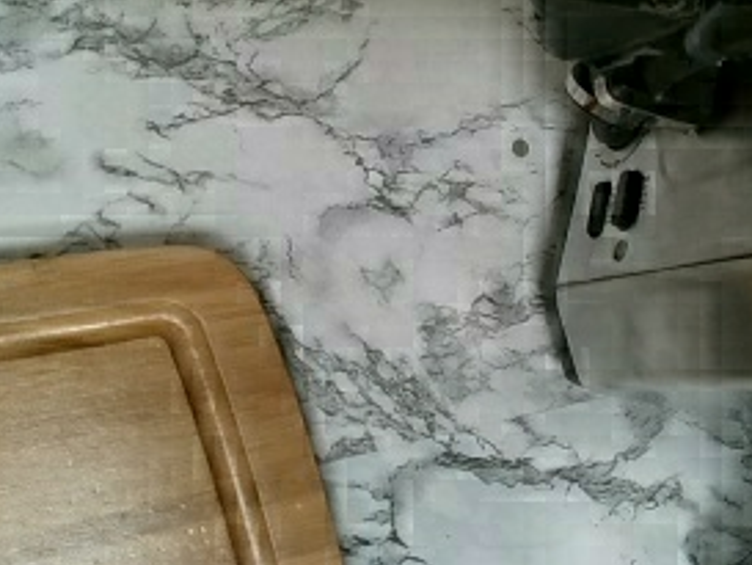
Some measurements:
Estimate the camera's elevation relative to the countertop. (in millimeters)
approximately 254mm
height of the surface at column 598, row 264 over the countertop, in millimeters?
approximately 52mm
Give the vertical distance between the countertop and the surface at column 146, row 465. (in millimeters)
approximately 18mm
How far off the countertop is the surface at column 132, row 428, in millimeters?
approximately 18mm
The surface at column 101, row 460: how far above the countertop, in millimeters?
approximately 18mm
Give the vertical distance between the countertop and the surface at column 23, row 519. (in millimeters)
approximately 19mm
